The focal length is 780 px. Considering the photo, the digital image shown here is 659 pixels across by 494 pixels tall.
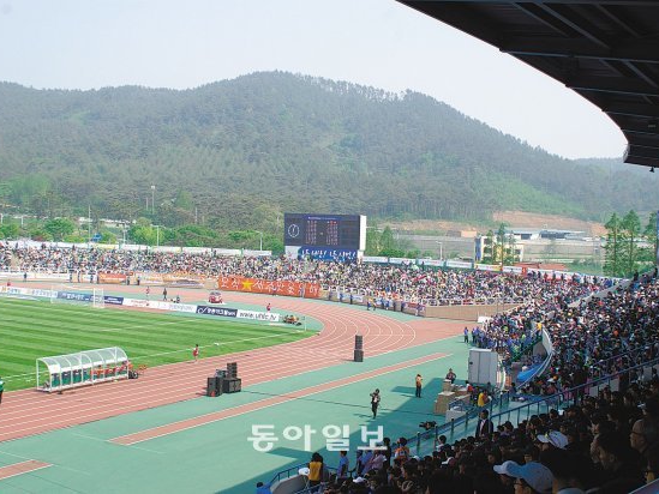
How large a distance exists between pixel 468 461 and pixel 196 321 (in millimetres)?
45775

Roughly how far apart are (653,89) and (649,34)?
12.4ft

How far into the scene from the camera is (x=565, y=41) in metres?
12.0

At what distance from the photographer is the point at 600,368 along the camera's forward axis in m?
22.7

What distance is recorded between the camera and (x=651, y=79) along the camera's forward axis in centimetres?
1459

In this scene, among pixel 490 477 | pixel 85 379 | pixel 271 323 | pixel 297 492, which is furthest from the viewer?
pixel 271 323

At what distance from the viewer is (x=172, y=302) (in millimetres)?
58737

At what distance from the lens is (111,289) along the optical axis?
76.3 meters

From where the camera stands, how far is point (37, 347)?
39.4m

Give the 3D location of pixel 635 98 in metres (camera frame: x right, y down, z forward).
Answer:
(6.81, -3.30, 17.35)

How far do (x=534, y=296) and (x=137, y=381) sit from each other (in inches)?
1561

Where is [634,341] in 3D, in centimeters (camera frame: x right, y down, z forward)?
(966, 299, 2474)

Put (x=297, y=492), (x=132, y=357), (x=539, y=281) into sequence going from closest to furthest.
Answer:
(x=297, y=492) < (x=132, y=357) < (x=539, y=281)

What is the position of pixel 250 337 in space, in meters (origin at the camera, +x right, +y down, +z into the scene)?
(-4.78, 5.47, 46.75)

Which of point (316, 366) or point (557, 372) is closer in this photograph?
point (557, 372)

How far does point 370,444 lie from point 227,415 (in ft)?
20.3

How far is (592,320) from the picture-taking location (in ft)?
113

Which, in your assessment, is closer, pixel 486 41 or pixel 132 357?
pixel 486 41

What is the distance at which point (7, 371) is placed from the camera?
110ft

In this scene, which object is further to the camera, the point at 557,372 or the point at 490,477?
the point at 557,372

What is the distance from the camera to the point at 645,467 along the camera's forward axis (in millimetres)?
6013

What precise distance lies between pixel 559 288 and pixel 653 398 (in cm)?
5716

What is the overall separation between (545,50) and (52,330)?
130 ft
